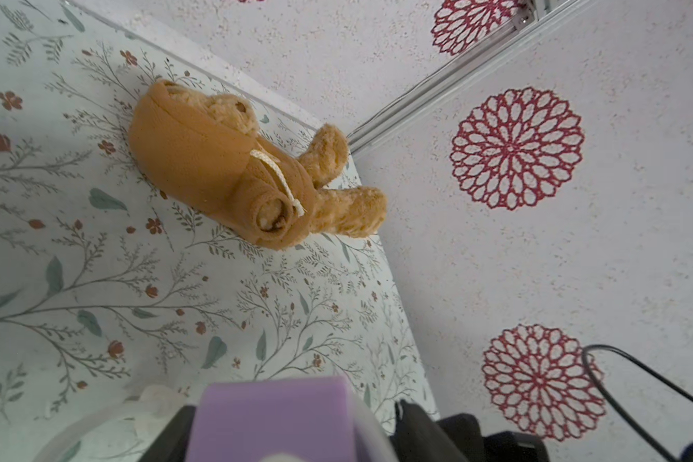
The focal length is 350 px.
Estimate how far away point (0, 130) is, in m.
0.258
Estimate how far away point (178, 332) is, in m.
0.301
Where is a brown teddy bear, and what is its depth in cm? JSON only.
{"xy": [202, 154], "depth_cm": 30.6}
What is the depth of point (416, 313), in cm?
72.0
